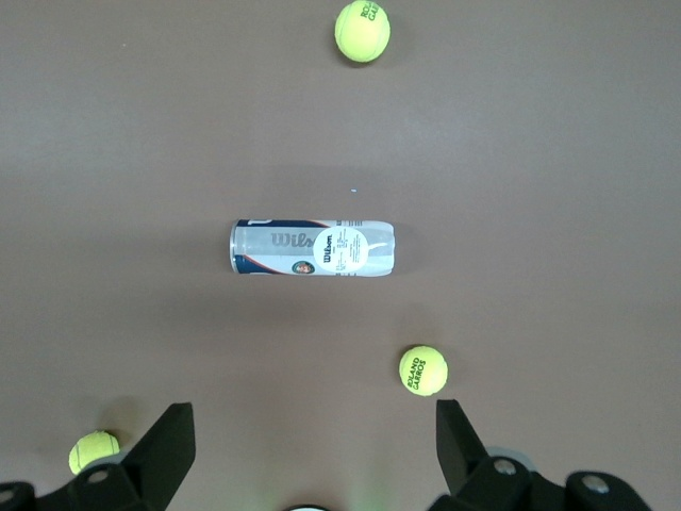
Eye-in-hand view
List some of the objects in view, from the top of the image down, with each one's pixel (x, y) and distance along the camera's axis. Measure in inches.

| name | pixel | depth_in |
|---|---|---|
| yellow tennis ball | [363, 28] | 19.2 |
| yellow tennis ball | [422, 369] | 22.5 |
| yellow tennis ball | [97, 445] | 24.5 |

